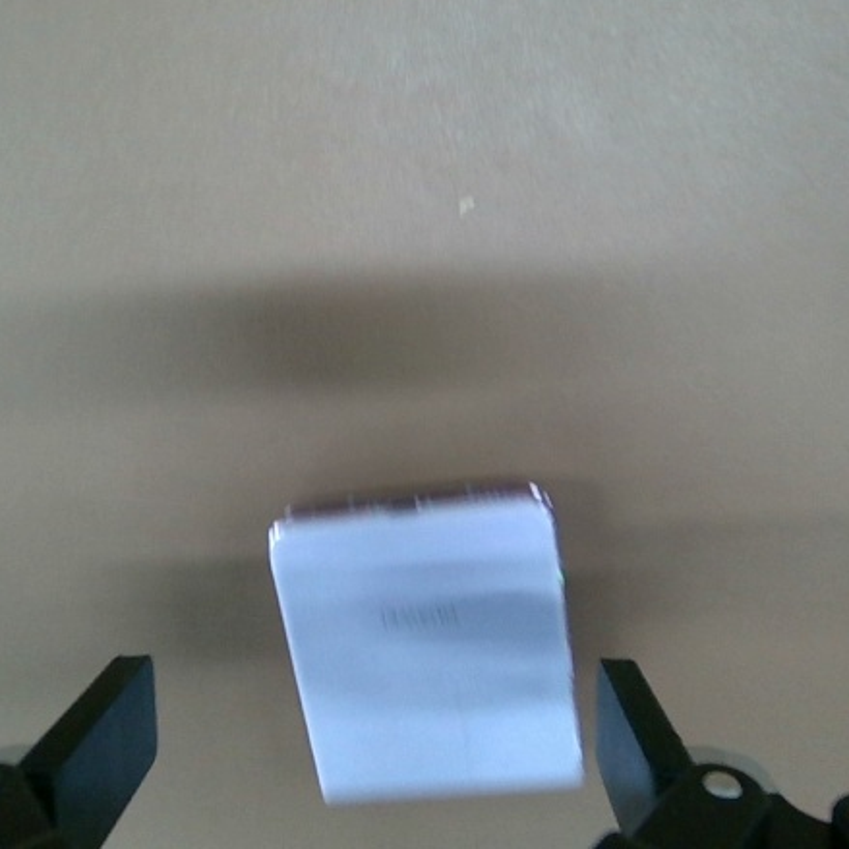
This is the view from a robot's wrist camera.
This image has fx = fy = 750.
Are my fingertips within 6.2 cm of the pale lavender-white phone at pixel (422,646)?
yes
